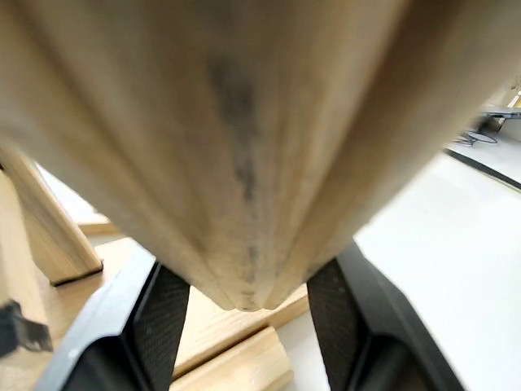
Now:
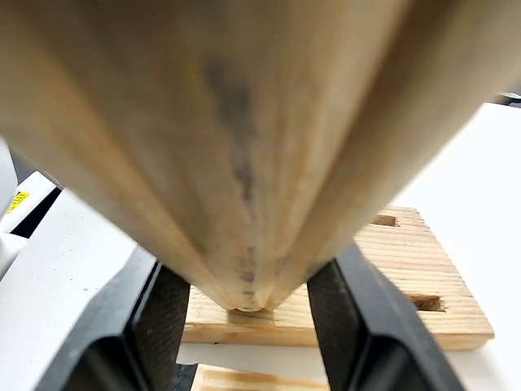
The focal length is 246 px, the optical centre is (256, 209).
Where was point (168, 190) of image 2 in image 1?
moved
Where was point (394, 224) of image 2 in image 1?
hidden
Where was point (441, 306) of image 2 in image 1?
hidden
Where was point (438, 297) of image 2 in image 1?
hidden
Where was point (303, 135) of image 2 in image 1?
moved
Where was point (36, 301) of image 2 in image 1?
out of view
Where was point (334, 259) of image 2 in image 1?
on the gripper
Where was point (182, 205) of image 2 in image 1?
moved
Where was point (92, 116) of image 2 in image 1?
moved
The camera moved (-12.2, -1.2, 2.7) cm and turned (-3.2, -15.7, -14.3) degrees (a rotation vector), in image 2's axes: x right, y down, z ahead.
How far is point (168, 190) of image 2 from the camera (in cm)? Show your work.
In image 1: it moved, so can't triangulate
Depth ~ 4.8 cm
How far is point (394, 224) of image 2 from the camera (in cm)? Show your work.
In image 1: hidden, so can't triangulate
Depth ~ 19.5 cm
